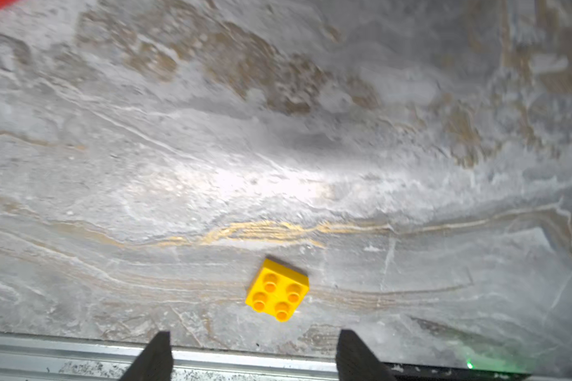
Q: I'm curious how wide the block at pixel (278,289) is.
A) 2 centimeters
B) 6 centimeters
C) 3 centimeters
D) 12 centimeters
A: C)
